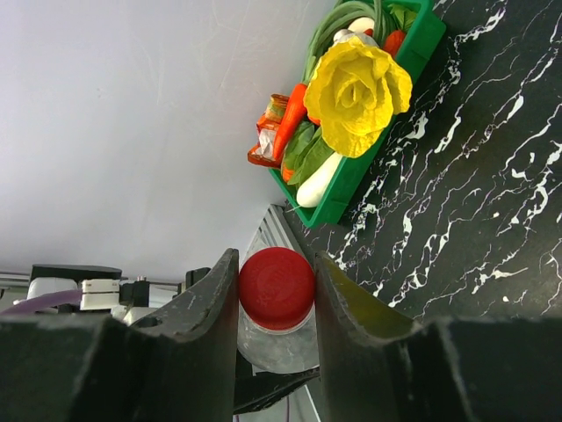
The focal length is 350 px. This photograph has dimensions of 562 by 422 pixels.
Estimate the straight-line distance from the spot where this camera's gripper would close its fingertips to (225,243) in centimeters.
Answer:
76.4

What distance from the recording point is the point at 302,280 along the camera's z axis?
13.3 centimetres

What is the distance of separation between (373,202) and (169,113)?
1.370 feet

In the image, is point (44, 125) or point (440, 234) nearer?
point (440, 234)

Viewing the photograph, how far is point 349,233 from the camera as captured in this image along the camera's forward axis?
585 mm

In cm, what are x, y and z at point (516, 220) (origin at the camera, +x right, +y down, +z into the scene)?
(24.4, 0.6, 35.8)

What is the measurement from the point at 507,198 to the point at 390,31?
32.8 centimetres

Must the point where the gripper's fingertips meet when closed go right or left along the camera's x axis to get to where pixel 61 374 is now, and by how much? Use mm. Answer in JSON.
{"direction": "left", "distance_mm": 20}

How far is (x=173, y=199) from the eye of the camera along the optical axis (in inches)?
30.28

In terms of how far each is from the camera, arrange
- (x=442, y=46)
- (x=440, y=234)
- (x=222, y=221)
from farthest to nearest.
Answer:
(x=222, y=221)
(x=442, y=46)
(x=440, y=234)

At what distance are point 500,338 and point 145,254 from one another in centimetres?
88.7

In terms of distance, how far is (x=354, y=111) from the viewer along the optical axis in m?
0.467

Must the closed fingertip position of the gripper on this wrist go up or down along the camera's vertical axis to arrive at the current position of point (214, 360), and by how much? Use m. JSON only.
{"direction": "down", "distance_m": 0.017}

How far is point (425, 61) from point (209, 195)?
1.683 ft

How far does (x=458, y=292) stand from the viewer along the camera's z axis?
15.76 inches

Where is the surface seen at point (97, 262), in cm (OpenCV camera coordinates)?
(-44.4, 11.3, 80.9)

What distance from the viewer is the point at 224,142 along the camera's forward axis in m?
0.727

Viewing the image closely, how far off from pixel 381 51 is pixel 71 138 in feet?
1.843

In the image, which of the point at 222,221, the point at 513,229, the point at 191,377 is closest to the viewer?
the point at 191,377

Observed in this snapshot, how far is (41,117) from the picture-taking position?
59.6cm

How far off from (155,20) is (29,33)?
0.623 ft

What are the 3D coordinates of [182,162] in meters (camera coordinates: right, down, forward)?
(-0.215, -0.110, 0.723)

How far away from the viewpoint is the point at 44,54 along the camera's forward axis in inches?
21.48

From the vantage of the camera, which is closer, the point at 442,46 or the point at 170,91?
the point at 442,46

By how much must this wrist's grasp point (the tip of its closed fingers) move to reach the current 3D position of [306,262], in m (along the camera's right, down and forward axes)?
(0.010, 0.000, -0.013)

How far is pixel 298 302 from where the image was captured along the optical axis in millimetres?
129

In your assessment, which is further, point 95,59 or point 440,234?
point 95,59
